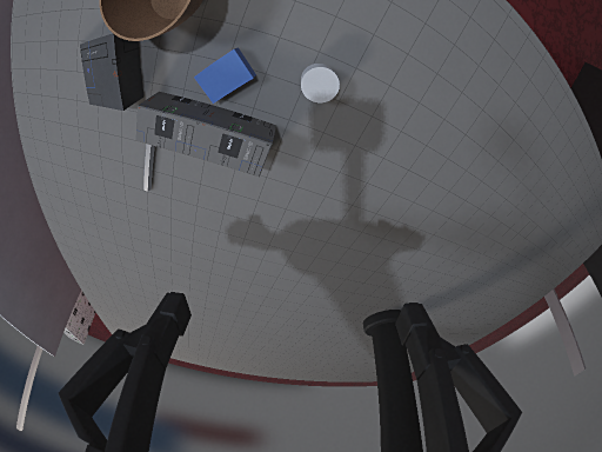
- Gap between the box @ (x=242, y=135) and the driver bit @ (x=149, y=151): 1.0 cm
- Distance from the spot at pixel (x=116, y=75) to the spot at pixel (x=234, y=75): 9.1 cm
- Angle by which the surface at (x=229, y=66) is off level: 0 degrees
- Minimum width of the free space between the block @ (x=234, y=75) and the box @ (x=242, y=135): 0.7 cm
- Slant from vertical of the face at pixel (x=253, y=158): 90 degrees
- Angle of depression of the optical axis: 45 degrees
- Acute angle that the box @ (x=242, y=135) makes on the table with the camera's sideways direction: 23 degrees
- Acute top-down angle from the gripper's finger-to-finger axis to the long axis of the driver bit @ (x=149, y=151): 67 degrees
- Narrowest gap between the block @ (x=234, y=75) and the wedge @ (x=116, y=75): 5.5 cm
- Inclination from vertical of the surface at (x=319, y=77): 90 degrees
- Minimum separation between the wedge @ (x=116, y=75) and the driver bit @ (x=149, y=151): 3.4 cm
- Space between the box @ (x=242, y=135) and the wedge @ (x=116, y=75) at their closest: 1.5 cm
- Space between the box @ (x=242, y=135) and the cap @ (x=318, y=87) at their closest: 3.8 cm
